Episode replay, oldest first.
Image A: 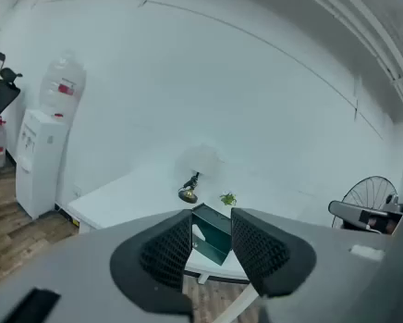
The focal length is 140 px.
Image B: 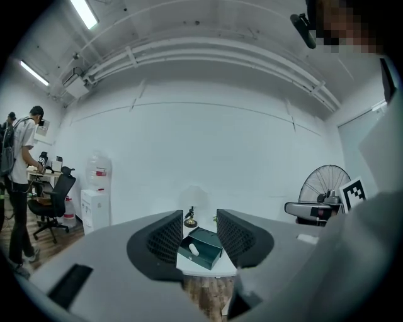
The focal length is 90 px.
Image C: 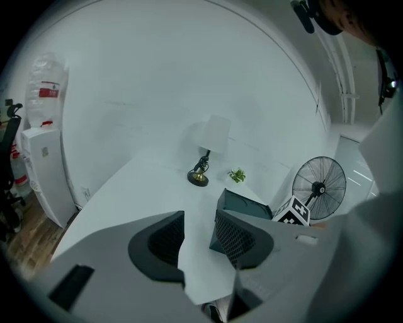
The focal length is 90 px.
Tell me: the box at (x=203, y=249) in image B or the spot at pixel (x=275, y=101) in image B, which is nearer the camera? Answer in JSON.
{"answer": "box at (x=203, y=249) in image B"}
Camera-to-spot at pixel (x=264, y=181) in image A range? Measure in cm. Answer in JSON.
{"answer_cm": 104.2}
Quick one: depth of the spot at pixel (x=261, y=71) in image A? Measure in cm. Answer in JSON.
{"answer_cm": 93.9}
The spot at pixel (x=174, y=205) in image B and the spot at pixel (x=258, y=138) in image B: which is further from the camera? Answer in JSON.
{"answer": "spot at pixel (x=258, y=138) in image B"}
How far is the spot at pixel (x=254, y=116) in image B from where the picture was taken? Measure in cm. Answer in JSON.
{"answer_cm": 116.9}
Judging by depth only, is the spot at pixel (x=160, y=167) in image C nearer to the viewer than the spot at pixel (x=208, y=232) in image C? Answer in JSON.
{"answer": false}
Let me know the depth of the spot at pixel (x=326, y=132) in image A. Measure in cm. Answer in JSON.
{"answer_cm": 103.0}
